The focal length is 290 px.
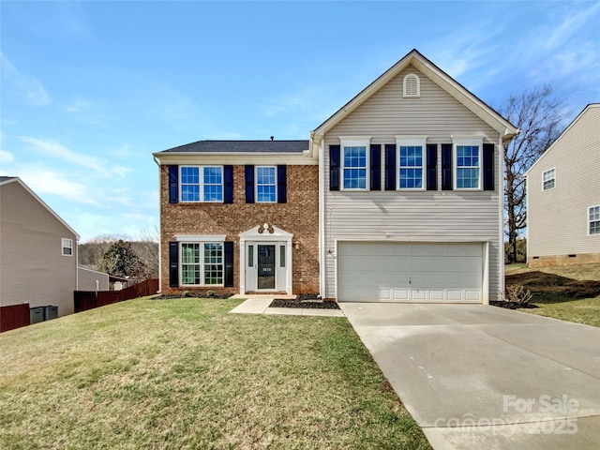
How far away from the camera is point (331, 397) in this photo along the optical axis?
3.64m

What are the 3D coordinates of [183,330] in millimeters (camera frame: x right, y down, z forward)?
(-2568, 2321, 6383)

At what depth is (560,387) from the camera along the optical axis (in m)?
3.99

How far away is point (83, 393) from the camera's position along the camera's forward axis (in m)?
3.85

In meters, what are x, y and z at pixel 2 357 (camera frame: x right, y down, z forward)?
(-5.47, 2.44, 5.33)

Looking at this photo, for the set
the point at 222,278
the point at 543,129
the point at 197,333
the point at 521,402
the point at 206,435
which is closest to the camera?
the point at 206,435

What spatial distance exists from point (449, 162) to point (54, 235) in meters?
20.7

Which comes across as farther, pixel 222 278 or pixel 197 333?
pixel 222 278

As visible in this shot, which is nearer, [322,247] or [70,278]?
[322,247]

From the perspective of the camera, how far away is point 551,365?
15.6 feet

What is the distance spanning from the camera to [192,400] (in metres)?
3.61

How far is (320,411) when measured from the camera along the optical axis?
3.35 m

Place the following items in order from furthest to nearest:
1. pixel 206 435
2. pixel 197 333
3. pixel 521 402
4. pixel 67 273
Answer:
pixel 67 273 → pixel 197 333 → pixel 521 402 → pixel 206 435

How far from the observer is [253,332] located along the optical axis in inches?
246

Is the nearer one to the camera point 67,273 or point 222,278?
point 222,278

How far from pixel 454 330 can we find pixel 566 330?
2629 millimetres

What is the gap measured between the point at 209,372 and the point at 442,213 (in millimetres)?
9005

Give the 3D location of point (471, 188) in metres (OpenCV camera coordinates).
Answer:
(5.99, -1.26, 10.16)

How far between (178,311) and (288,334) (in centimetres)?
389

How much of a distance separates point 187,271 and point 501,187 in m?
12.1

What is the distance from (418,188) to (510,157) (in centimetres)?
1974

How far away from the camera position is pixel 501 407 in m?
3.49

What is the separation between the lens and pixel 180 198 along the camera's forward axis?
38.6 feet
